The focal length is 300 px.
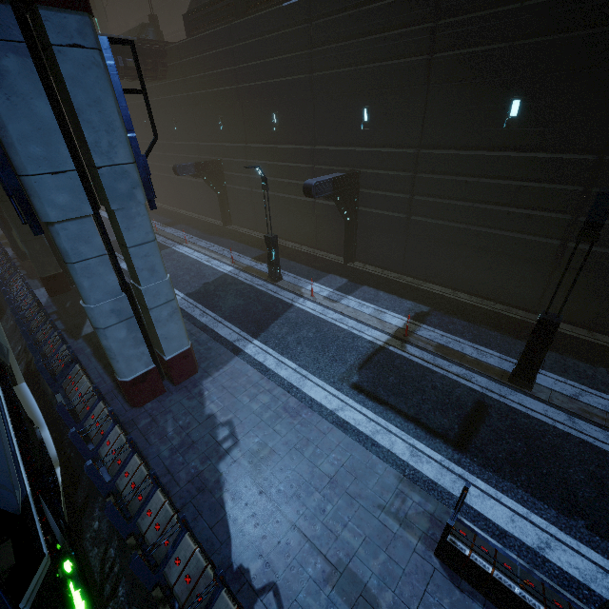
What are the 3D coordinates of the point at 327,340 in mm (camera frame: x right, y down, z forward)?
(895, 1371, 11695)

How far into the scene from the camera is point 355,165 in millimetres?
15289

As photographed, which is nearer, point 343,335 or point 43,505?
point 43,505

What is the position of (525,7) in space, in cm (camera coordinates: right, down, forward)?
(673, -905, 927)

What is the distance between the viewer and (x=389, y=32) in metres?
12.0

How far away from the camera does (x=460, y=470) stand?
7.27 m

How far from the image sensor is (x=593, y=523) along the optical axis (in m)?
6.25

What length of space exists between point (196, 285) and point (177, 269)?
9.10ft

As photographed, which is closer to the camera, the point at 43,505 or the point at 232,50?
the point at 43,505

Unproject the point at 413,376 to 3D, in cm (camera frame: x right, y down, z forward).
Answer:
(355, 234, 992)

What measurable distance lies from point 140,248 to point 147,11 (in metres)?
51.3

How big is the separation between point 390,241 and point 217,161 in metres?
14.4

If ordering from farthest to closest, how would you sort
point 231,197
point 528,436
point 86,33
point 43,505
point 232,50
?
point 231,197, point 232,50, point 528,436, point 86,33, point 43,505

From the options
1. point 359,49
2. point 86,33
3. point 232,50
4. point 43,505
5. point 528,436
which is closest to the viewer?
point 43,505

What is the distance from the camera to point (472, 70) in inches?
422

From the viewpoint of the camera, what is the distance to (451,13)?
1054 cm

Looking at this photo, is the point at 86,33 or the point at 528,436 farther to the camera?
the point at 528,436

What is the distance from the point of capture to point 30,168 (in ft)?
18.9

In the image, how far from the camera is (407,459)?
757 cm

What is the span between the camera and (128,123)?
6.88 metres

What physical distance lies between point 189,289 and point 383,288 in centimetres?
982

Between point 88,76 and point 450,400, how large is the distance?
38.2ft

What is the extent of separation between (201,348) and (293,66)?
14629 mm
